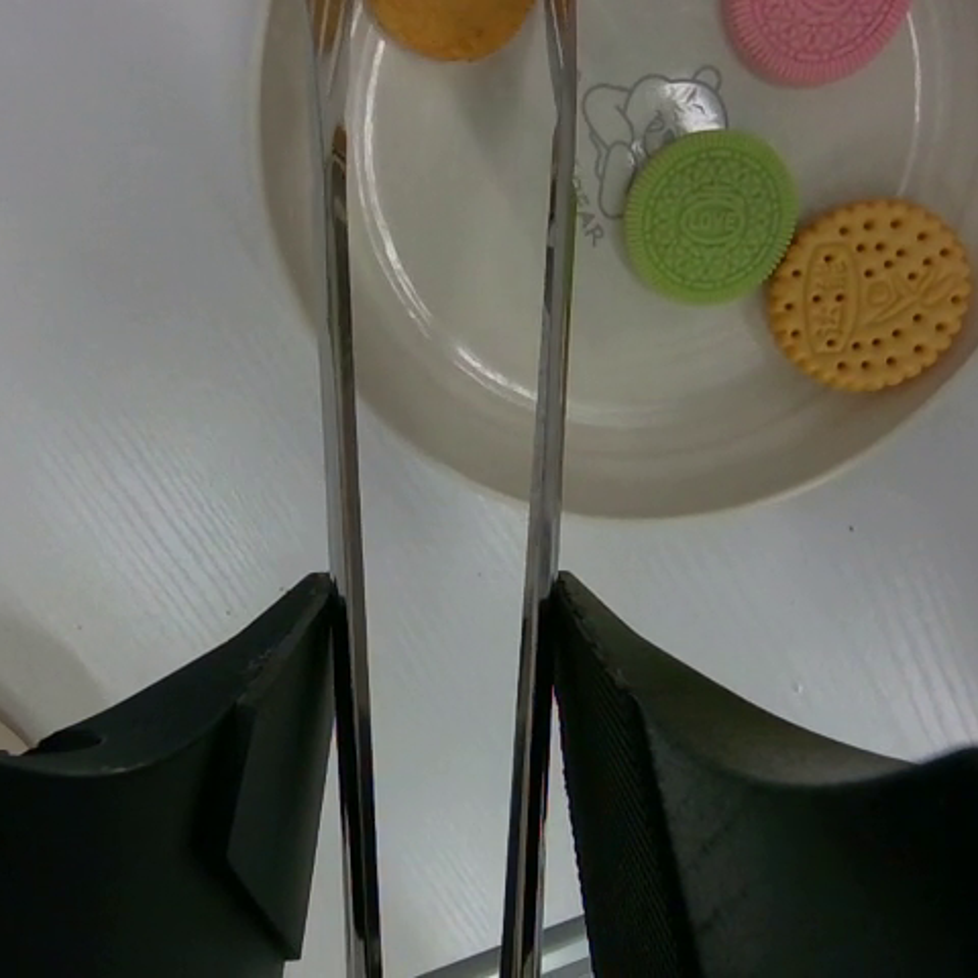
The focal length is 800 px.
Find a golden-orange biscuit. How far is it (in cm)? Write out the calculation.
Position in the image: (868, 294)
Edge pixels: (807, 230), (936, 360)
Apparent span = sqrt((936 - 807)**2 + (360 - 230)**2) = 183 px
Actual span ~ 4.6 cm
Depth = focal length * actual span / apparent span = 800 * 4.6 / 183 = 20.1 cm
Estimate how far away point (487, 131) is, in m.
0.205
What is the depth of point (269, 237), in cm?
19.7
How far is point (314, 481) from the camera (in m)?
0.247
